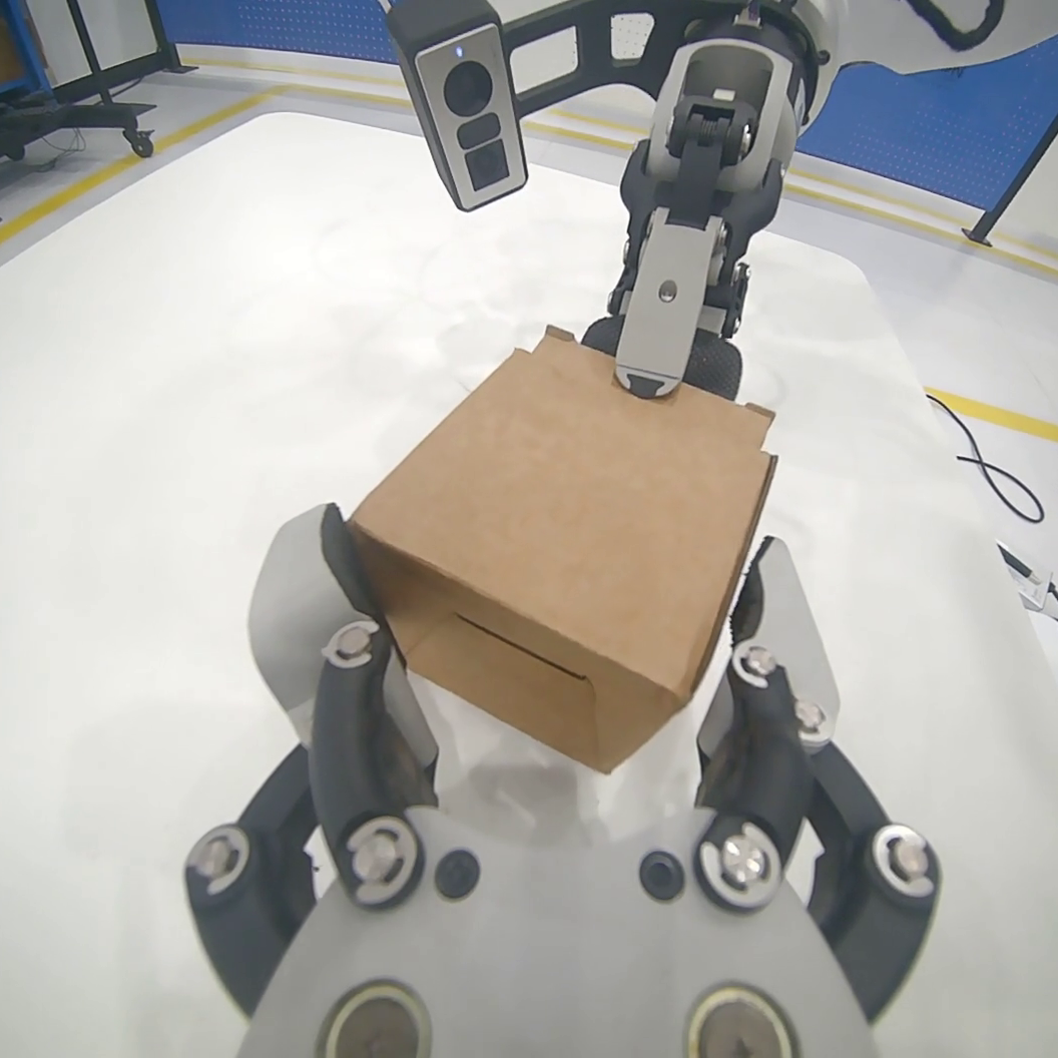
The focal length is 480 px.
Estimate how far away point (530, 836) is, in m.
0.140
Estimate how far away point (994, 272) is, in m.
2.219
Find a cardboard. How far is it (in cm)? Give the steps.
Pixel: (557, 549)
Opposite edges: (410, 455), (725, 612)
Size in pixels = √((725 − 410)² + (612 − 455)²) = 352 px
Physical size ≈ 8.1 cm
Depth = focal length × physical size / size in pixels = 480 × 8.1 / 352 = 11.0 cm
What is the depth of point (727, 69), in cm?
14.5
